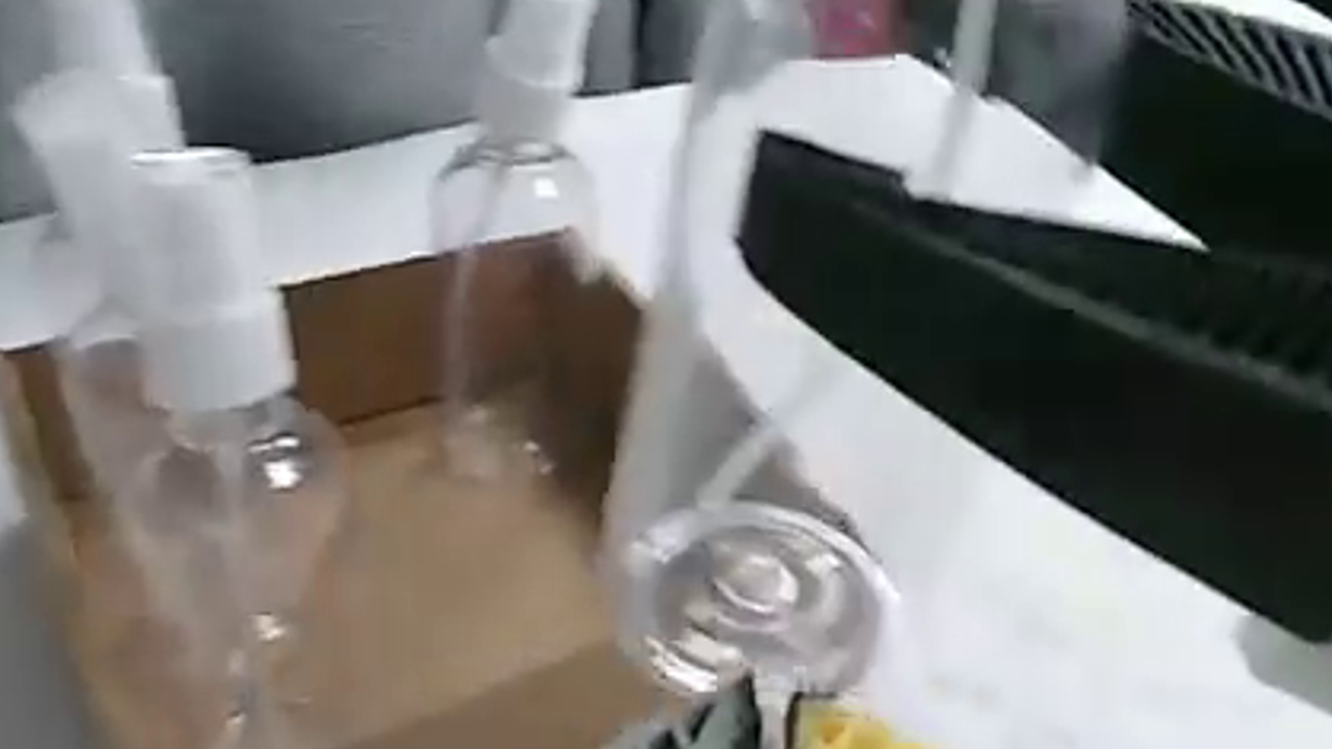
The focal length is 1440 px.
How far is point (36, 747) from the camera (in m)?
0.325
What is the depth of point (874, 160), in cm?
14.4
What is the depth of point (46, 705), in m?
0.333
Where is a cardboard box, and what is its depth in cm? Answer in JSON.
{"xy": [533, 690], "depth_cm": 29.9}
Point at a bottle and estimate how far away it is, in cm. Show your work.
Location: (511, 186)
Edges: (434, 212), (593, 214)
Apparent size = √((593 - 434)² + (214 - 212)²) = 159 px
Actual size ≈ 4.0 cm
Distance from the camera = focal length × actual size / apparent size = 1440 × 4.0 / 159 = 36.2 cm
